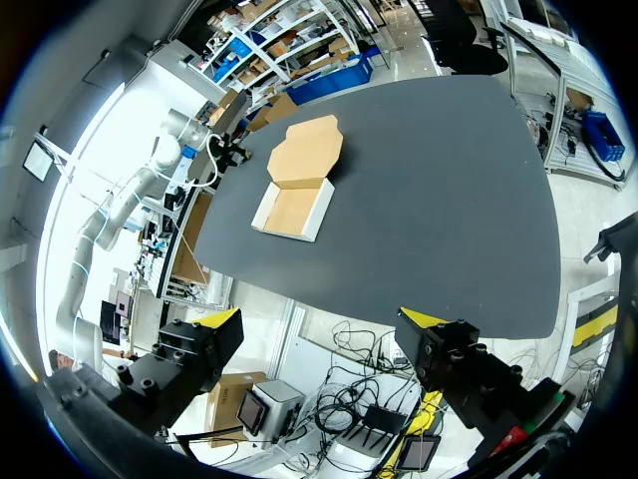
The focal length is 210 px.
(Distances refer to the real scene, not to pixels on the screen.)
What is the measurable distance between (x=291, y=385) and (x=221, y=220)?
3.350 feet

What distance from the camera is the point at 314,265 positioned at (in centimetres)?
43.7

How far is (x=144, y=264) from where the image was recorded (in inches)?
64.73

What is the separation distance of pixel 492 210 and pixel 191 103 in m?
4.21

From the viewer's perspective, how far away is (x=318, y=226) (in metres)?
0.46

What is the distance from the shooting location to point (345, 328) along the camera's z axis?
111.3cm

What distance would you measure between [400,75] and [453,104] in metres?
2.00

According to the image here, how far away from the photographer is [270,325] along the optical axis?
142.4 cm

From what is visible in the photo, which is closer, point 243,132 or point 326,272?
point 326,272

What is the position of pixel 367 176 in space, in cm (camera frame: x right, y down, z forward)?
(10.3, -14.1, 44.4)

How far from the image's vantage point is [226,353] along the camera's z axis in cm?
8.4

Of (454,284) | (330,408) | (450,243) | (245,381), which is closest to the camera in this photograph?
(454,284)

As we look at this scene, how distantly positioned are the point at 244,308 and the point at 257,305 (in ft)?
0.56

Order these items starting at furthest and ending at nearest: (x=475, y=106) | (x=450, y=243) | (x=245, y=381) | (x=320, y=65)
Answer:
(x=320, y=65)
(x=245, y=381)
(x=475, y=106)
(x=450, y=243)

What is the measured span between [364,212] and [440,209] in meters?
0.15

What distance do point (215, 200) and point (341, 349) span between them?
102.0cm

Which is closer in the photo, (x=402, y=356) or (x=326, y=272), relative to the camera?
(x=326, y=272)

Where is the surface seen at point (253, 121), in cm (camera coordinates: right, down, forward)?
(-79.5, -140.1, 210.9)

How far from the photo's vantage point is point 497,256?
0.796ft

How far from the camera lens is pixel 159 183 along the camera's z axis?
90.01 inches

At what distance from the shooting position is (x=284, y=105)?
1.99m

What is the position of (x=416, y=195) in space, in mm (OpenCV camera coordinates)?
(180, -85, 363)

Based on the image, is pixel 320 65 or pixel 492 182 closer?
pixel 492 182
